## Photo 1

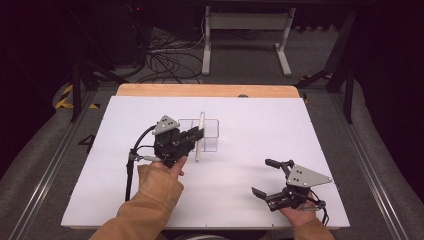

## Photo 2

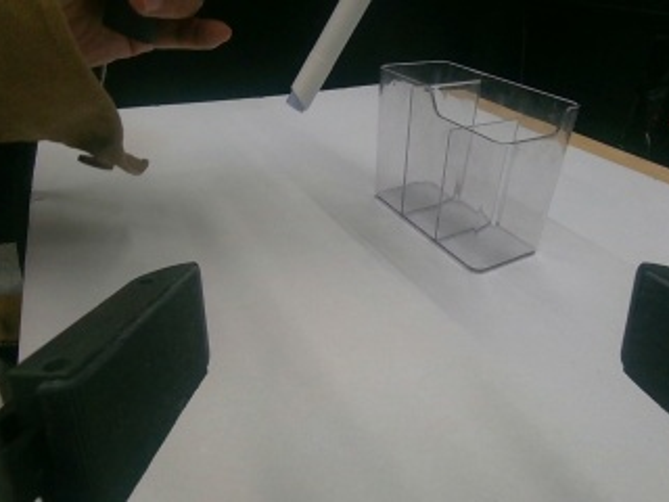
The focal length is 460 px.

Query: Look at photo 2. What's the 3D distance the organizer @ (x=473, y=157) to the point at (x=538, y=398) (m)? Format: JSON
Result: {"result_m": 0.131}
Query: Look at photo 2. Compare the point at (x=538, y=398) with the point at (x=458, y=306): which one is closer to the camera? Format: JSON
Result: {"result": "point at (x=538, y=398)"}
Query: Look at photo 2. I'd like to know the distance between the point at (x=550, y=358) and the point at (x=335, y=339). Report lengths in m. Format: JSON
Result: {"result_m": 0.109}
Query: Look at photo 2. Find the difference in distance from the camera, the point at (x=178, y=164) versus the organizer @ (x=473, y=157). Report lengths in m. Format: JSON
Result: {"result_m": 0.161}
